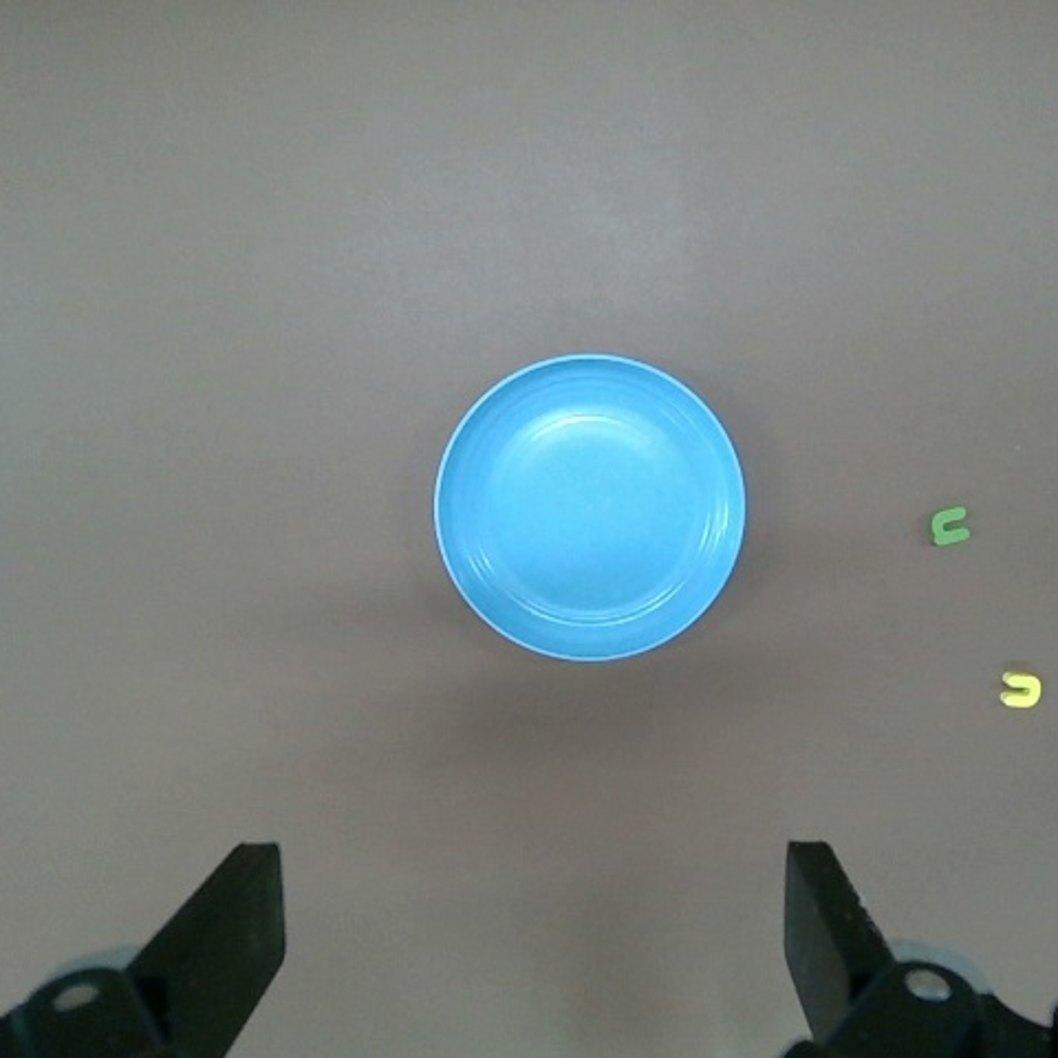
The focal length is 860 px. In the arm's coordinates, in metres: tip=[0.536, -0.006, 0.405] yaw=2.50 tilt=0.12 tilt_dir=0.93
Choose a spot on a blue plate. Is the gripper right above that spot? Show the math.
Blue plate: at (591, 490)
Where the gripper would land: (575, 506)
Offset right in the image ≈ 0.011 m
Offset up in the image ≈ 0.011 m
Image right, in the arm's axes = (cos(yaw), sin(yaw)) = (cos(2.50), sin(2.50)) = (-0.801, 0.598)
Image up, in the arm's axes = (-sin(yaw), cos(yaw)) = (-0.598, -0.801)
Move = offset right · image right + offset up · image up = 0.011 · (-0.801, 0.598) + 0.011 · (-0.598, -0.801) = (-0.015, -0.002) m
Target = tip + move = (0.536, -0.006) + (-0.015, -0.002) = (0.521, -0.008) m
Length of the move = √((-0.015)² + (-0.002)²) = 0.015 m
Lined up (within 0.02 m)? 0.015 < 0.02, so yes
